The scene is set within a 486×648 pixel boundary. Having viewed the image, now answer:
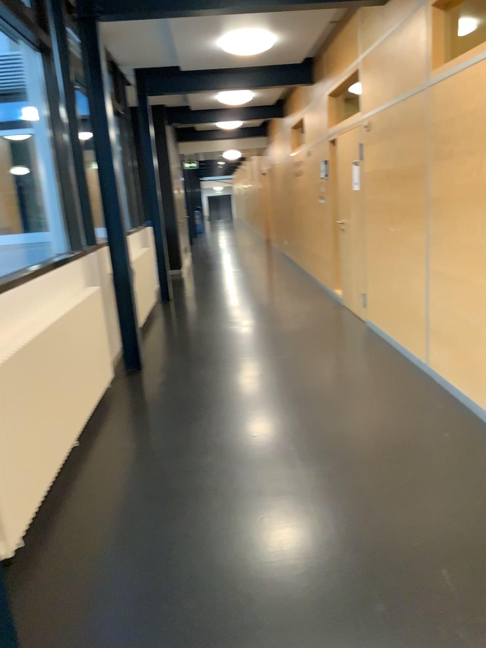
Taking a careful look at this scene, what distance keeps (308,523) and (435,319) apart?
196cm

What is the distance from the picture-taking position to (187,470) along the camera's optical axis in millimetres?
2912

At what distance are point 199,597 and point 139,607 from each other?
8.8 inches

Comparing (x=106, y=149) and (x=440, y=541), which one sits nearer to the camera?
(x=440, y=541)

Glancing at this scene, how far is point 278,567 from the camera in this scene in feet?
6.95

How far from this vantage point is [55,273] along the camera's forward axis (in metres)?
3.47

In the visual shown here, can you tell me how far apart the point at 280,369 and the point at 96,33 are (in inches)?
122

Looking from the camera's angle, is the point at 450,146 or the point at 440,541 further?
the point at 450,146

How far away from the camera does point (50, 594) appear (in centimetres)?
206

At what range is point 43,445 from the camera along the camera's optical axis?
265cm

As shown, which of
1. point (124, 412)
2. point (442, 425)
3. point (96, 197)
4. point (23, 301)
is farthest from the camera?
point (96, 197)

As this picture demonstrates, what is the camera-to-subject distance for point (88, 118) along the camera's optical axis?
4414 millimetres

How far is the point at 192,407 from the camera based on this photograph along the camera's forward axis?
12.4 feet

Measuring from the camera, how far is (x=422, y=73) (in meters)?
3.70

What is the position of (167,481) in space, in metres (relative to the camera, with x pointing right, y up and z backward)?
(-0.39, -0.86, -2.82)

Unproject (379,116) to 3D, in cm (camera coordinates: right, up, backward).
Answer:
(117, 170, -457)

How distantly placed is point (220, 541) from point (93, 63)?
3.75m

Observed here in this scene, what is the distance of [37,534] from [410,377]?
111 inches

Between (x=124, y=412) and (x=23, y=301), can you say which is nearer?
(x=23, y=301)

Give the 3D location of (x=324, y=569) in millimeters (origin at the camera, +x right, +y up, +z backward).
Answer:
(318, -979, -2084)

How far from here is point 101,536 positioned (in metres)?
2.40

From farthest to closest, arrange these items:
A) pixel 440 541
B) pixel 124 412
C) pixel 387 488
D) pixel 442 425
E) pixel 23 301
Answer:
pixel 124 412 → pixel 442 425 → pixel 23 301 → pixel 387 488 → pixel 440 541

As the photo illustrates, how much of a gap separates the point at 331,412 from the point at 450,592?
1.65 meters
